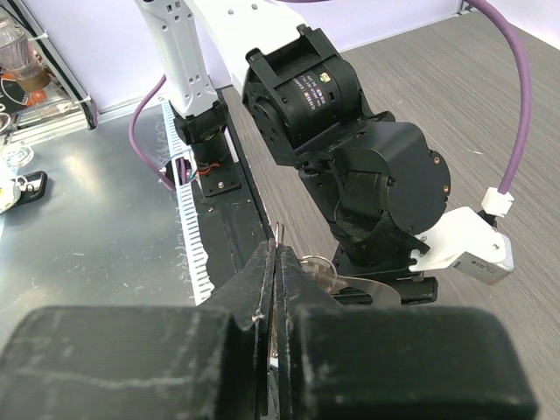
> Tell me how far into the scene the silver key at x=367, y=290 sits, measured from the camera.
12.3 inches
> Depth estimate for the spot at x=320, y=118, please.
9.5 inches
> Depth to the spot at x=71, y=156, please.
29.3 inches
> What is the distance between the camera and the spot at x=407, y=167?
8.2 inches
